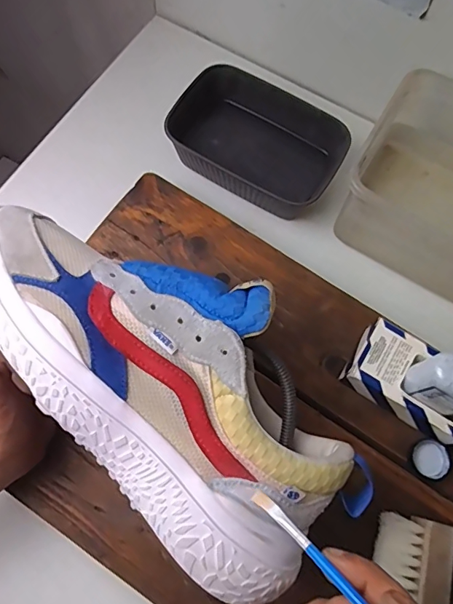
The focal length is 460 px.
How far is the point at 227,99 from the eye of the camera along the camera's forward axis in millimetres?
491

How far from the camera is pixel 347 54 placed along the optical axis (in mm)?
493

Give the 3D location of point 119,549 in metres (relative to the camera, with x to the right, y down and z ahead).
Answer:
(-0.078, 0.181, 0.337)

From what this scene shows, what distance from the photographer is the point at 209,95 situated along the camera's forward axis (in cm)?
48.4

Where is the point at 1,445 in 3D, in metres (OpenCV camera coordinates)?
(-0.137, 0.088, 0.282)

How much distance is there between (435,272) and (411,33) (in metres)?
0.238

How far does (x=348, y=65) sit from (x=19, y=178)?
37.5 centimetres

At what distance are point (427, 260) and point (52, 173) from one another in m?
0.413

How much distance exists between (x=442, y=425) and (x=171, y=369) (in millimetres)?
210

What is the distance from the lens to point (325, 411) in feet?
1.246

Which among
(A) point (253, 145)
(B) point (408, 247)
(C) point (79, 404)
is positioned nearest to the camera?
(C) point (79, 404)

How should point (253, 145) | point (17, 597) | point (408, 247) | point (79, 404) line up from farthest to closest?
point (253, 145) → point (408, 247) → point (17, 597) → point (79, 404)

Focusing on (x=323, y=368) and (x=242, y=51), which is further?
(x=242, y=51)

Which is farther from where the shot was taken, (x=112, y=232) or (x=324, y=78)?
(x=324, y=78)

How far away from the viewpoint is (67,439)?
0.352 metres

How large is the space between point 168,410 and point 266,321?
76 millimetres

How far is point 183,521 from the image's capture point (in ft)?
0.833

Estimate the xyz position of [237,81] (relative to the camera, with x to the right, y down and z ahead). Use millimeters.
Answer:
(12, -234, 489)

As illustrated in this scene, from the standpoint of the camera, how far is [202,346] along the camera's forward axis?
0.272m

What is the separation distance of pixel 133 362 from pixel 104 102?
0.389m

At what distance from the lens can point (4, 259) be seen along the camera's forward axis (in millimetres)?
275

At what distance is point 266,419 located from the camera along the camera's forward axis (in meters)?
0.320

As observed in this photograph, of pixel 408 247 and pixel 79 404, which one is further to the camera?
pixel 408 247
